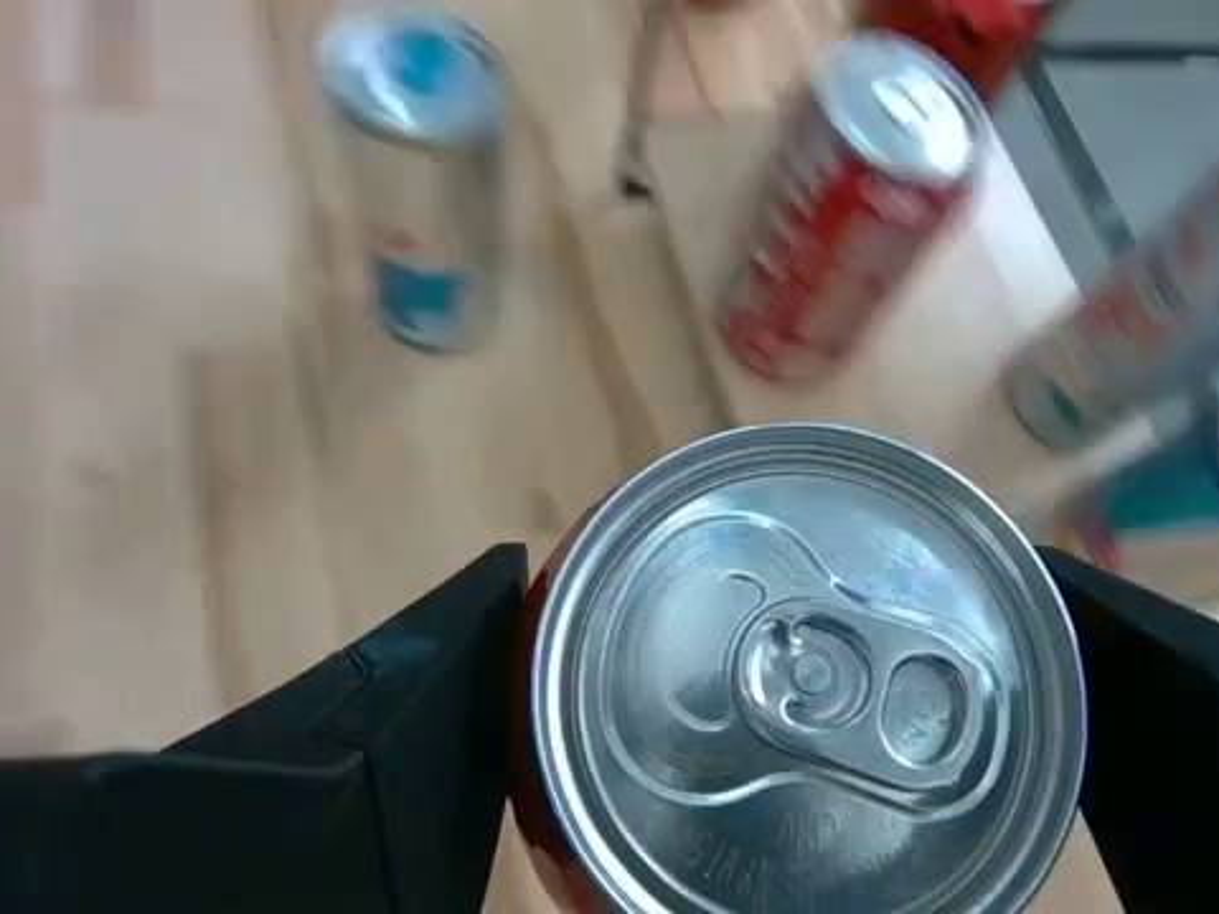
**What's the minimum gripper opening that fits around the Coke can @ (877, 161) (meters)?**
approx. 0.052 m

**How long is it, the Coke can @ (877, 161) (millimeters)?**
approx. 126 mm

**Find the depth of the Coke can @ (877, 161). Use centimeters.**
approx. 23.5 cm

